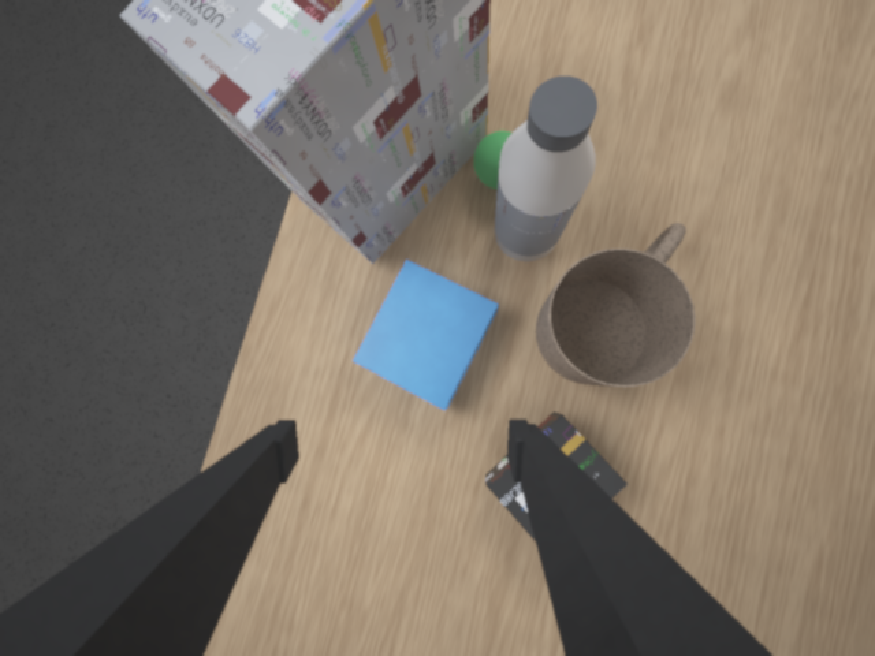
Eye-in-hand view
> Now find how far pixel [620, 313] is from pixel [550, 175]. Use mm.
Approx. 151 mm
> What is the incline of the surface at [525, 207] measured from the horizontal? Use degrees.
Approx. 89°
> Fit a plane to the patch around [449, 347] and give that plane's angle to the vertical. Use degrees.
Approx. 90°
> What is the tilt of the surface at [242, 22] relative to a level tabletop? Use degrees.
Approx. 0°
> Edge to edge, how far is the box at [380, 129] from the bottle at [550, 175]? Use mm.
Approx. 51 mm
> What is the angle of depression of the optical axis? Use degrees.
Approx. 80°
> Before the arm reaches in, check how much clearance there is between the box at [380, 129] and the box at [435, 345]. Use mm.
Approx. 29 mm
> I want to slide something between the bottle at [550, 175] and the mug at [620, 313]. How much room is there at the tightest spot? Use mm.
Approx. 27 mm
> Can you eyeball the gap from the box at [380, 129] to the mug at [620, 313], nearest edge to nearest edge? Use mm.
Approx. 126 mm
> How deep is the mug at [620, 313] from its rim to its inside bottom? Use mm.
Approx. 72 mm
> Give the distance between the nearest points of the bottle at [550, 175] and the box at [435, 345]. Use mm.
Approx. 44 mm
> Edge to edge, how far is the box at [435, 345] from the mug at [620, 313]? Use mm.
Approx. 31 mm
